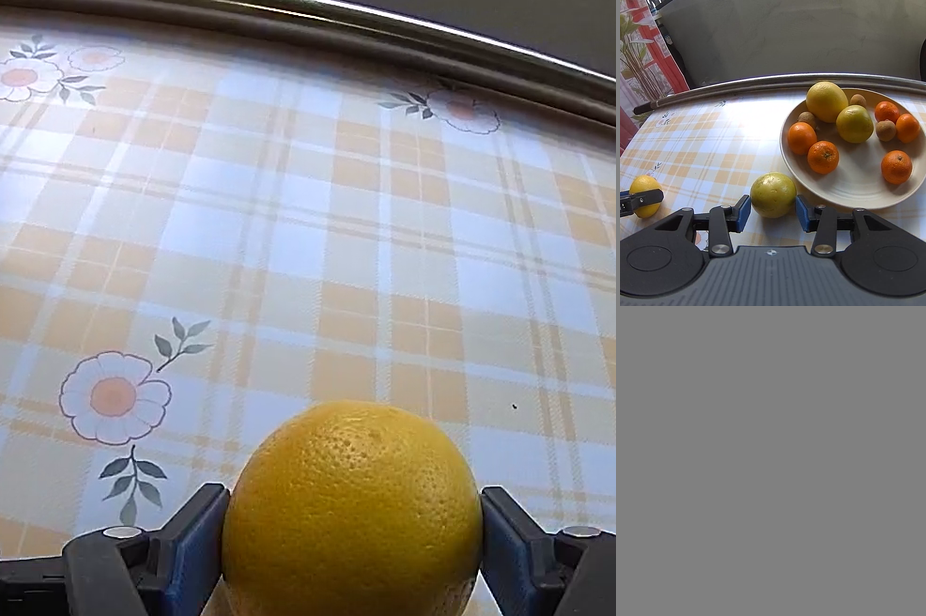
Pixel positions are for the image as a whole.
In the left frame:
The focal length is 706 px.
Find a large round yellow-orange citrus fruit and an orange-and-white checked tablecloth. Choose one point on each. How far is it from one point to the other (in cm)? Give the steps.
Large round yellow-orange citrus fruit: at (352, 549), depth ≈ 11.5 cm
Orange-and-white checked tablecloth: at (268, 224), depth ≈ 24.8 cm
Gap across the image ≈ 8.1 cm
Depth gap = 24.8 - 11.5 = 13.3 cm
Distance = √(gap across the image² + depth gap²) = √(8.1² + 13.3²) = 15.6 cm
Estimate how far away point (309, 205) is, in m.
0.260
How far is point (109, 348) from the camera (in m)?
0.198
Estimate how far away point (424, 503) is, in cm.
12.0
